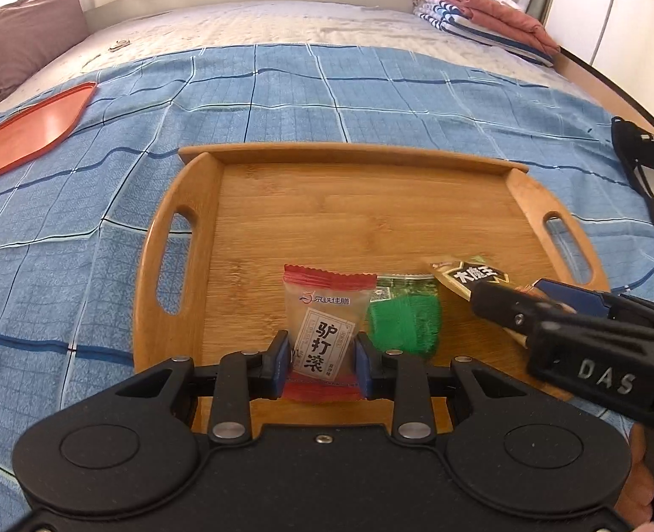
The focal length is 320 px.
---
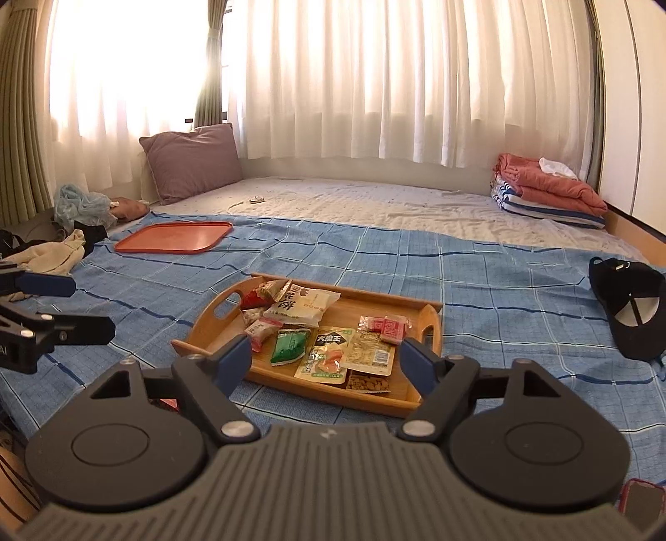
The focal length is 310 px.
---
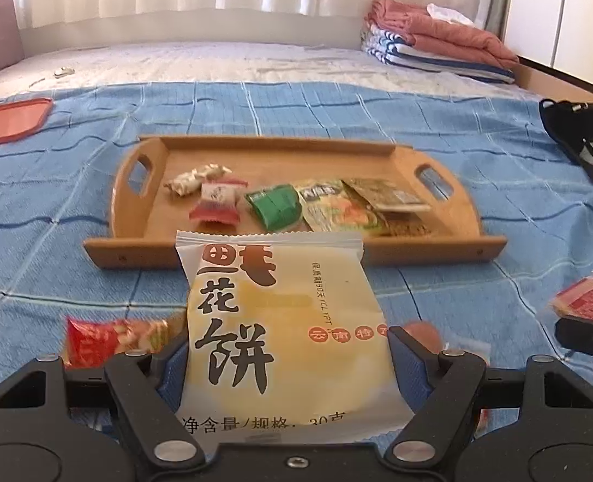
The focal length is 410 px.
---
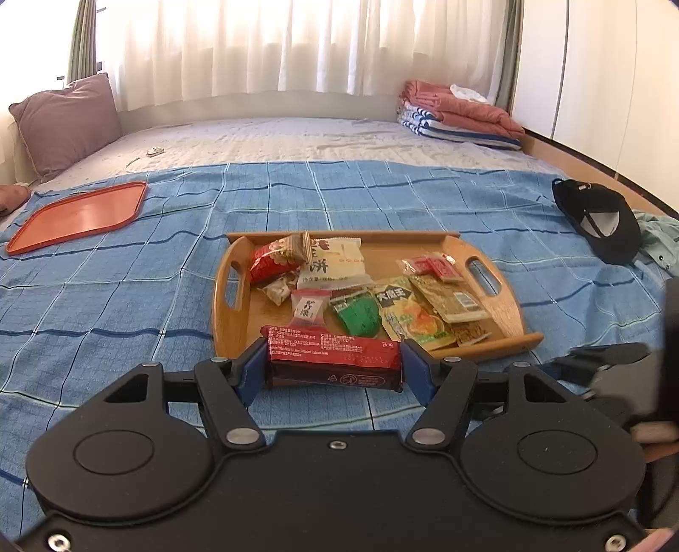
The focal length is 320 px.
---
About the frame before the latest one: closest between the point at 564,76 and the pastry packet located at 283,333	The pastry packet located at 283,333.
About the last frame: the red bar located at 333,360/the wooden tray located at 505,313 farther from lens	The wooden tray.
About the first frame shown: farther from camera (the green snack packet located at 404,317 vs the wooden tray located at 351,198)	The wooden tray.
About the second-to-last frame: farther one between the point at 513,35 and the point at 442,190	The point at 513,35.
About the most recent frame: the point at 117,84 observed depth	112.9 centimetres.
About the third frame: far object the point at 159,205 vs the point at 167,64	The point at 167,64.
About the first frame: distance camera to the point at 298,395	14.4 centimetres.
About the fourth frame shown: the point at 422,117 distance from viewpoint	127.9 centimetres.
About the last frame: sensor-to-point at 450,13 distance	122.6 centimetres.
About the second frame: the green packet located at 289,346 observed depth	41.6 centimetres.
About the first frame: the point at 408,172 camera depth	28.4 centimetres.
